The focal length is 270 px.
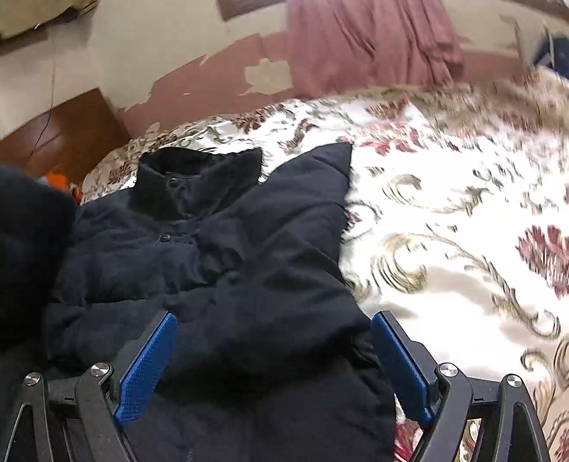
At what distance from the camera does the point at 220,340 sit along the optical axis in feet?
0.512

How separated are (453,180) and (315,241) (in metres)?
0.160

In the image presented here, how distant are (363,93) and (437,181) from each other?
28.62 inches

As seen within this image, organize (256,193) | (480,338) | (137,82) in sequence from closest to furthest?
(480,338) → (256,193) → (137,82)

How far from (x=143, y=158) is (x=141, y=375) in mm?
413

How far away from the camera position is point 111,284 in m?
0.265

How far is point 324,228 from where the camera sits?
192 mm

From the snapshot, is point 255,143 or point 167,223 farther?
point 255,143

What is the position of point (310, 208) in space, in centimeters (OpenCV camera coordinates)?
(2.1, -1.7, 20.8)

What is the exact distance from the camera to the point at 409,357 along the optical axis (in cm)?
7.7

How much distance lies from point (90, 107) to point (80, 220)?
1227 millimetres

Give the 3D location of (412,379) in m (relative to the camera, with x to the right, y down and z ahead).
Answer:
(0.042, 0.047, 0.068)

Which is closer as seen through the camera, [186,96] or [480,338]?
[480,338]

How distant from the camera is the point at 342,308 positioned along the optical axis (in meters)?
0.143

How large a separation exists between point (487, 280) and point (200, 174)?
39.1cm

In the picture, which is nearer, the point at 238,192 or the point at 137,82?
the point at 238,192

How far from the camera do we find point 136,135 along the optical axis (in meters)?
1.359

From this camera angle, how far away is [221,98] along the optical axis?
3.647 feet

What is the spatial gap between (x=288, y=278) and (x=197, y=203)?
26.3cm

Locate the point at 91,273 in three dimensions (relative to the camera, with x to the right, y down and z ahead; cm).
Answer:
(-25.0, 5.3, 27.5)

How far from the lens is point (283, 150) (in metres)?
0.587

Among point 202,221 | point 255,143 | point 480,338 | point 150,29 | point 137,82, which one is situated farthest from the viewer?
point 137,82

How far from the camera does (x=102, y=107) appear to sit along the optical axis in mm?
1147
